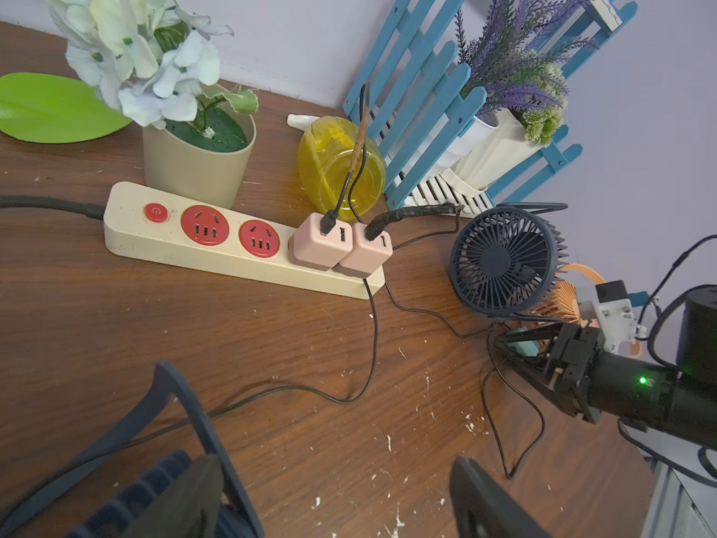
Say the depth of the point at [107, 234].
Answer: Roughly 21.0 cm.
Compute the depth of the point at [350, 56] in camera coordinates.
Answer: Depth: 50.7 cm.
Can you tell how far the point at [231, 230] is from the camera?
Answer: 25.9 cm or so.
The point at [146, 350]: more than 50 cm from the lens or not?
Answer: nope
